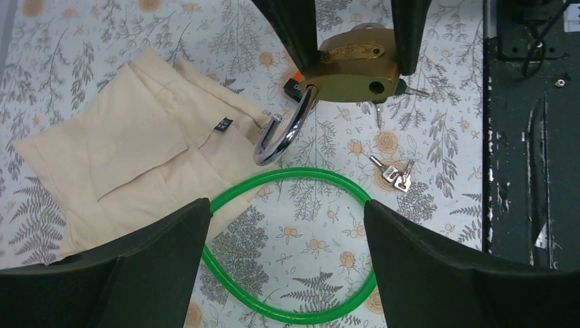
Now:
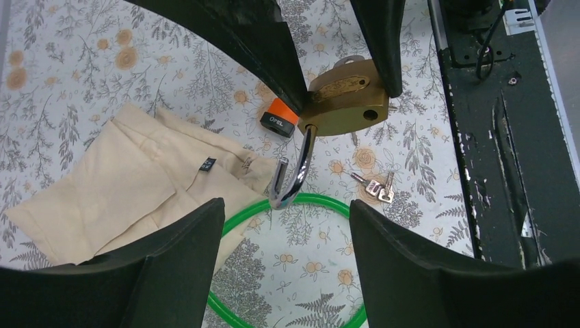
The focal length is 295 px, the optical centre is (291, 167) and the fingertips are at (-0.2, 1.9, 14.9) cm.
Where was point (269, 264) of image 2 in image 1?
[272, 234]
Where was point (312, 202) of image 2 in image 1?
[325, 179]
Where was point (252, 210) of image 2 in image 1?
[262, 178]
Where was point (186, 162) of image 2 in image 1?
[201, 119]
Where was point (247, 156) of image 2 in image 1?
[265, 122]
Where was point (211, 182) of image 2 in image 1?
[225, 144]
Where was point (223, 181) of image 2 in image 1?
[237, 144]
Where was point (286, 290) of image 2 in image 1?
[286, 263]
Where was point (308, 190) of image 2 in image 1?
[323, 166]
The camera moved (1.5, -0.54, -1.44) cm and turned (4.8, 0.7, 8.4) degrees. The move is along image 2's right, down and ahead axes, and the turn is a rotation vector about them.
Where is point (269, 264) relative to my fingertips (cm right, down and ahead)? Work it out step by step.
In image 1: (272, 234)
Lens distortion: small
With the camera's turn undone = (272, 234) rotated by (-4.8, -0.7, -8.4) degrees = (280, 263)
Disparity in x = 280 - 269 = 11 px
Pixels from centre = 280 - 291 = -11 px
Depth = (focal length * move right - pixels from centre * move ahead) / disparity = (295 * 1.5 - (-11) * (-1.44)) / 11 = (442.5 - 15.84) / 11 = 426.66 / 11 = 38.8 cm
Right of the camera = (x - centre x) * depth / focal length = (269 - 291) * 38.8 / 295 = -2.9 cm
Down from the camera = (y - centre y) * depth / focal length = (264 - 167) * 38.8 / 295 = 12.8 cm
From the fingertips = (right, down, depth) - fingertips = (-2.9, 12.8, 38.8) - (-0.2, 1.9, 14.9) = (-2.7, 10.9, 23.9) cm
Between the fingers? no
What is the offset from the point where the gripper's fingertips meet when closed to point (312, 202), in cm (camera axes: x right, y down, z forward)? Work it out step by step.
In image 1: (325, 179)
Lens distortion: small
With the camera's turn undone = (325, 179) rotated by (-4.8, -0.7, -8.4) degrees = (325, 199)
Disparity in x = 325 - 312 = 13 px
Pixels from centre = 325 - 291 = 34 px
Depth = (focal length * move right - pixels from centre * move ahead) / disparity = (295 * 1.5 - 34 * (-1.44)) / 13 = (442.5 - (-48.96)) / 13 = 491.46 / 13 = 37.8 cm
Right of the camera = (x - centre x) * depth / focal length = (312 - 291) * 37.8 / 295 = 2.7 cm
Down from the camera = (y - centre y) * depth / focal length = (202 - 167) * 37.8 / 295 = 4.5 cm
From the fingertips = (right, down, depth) - fingertips = (2.7, 4.5, 37.8) - (-0.2, 1.9, 14.9) = (2.9, 2.6, 22.9) cm
Between the fingers? no
